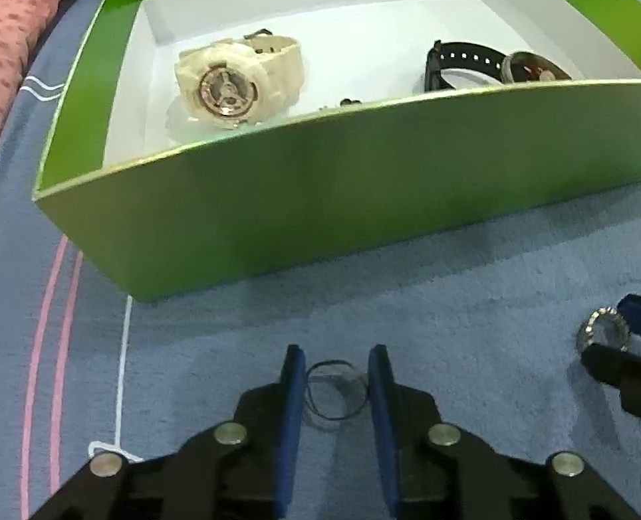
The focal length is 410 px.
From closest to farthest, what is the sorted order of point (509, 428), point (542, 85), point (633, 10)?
1. point (542, 85)
2. point (509, 428)
3. point (633, 10)

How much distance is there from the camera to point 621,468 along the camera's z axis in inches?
4.19

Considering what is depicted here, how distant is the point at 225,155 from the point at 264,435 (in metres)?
0.066

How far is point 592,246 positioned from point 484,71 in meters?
0.115

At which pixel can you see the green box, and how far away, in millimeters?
(399,205), 134 millimeters

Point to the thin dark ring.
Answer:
(337, 389)

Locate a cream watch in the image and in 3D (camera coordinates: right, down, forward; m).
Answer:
(233, 78), at (-0.039, -0.080, 0.167)

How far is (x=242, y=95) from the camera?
17.3cm

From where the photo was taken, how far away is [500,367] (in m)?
0.132

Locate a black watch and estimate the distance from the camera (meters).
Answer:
[468, 63], 0.200 meters

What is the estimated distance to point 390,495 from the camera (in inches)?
2.78

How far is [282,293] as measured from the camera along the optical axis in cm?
15.1

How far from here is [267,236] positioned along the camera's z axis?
13.2 centimetres

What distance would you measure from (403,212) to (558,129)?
0.205 feet

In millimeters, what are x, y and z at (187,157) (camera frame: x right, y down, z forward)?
(-32, -25, 94)

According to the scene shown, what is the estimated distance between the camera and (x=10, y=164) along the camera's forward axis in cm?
20.1

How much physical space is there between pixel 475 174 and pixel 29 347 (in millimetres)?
194

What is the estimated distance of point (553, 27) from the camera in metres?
0.213

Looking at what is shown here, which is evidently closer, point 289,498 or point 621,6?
point 289,498

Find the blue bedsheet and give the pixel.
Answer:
(468, 309)

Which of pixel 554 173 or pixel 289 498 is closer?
pixel 289 498

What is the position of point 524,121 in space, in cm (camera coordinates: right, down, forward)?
(6.2, -4.2, 10.8)
